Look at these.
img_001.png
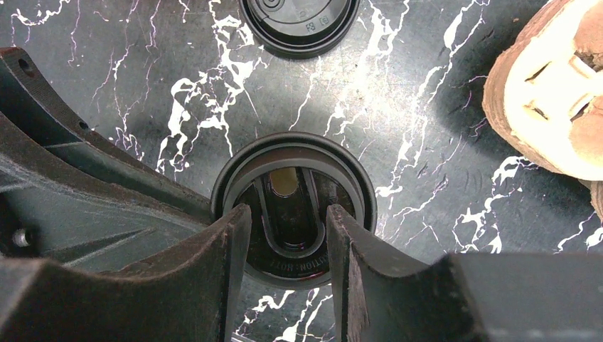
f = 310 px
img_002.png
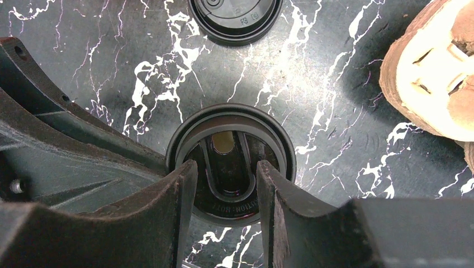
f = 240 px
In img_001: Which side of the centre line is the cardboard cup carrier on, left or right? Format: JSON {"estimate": "right"}
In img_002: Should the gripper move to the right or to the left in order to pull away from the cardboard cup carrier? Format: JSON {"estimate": "left"}
